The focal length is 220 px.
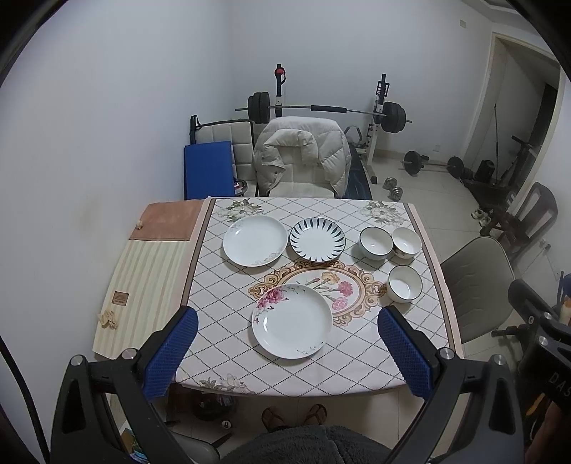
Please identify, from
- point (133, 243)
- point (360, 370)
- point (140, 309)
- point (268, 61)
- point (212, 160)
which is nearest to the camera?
point (360, 370)

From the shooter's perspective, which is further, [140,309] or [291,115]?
[291,115]

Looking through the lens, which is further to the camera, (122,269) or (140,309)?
(122,269)

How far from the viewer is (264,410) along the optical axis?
2.856 ft

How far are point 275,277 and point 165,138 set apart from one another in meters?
0.871

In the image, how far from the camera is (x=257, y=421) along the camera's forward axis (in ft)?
2.716

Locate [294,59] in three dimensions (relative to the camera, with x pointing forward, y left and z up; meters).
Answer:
(1.528, -0.066, 1.742)

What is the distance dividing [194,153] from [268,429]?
1.545 meters

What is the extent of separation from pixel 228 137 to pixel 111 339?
1191mm

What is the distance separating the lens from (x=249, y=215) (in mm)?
771

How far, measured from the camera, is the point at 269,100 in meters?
1.745

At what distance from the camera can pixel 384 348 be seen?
1.560 feet

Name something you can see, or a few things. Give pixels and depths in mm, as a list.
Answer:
- plain white plate (255, 240): 698 mm
- blue-striped plate (318, 239): 697 mm
- pink-flowered plate (293, 321): 532 mm
- table (228, 343): 496 mm
- white jacket (303, 157): 1205 mm
- striped cloth (143, 286): 588 mm

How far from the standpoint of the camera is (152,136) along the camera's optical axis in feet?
2.479

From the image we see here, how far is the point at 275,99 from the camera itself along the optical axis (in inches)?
65.66

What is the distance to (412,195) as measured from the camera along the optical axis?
6.327 ft

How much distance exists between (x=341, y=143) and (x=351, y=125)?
1.212 meters

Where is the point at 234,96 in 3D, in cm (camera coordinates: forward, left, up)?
(176.9, 52.8, 145.5)
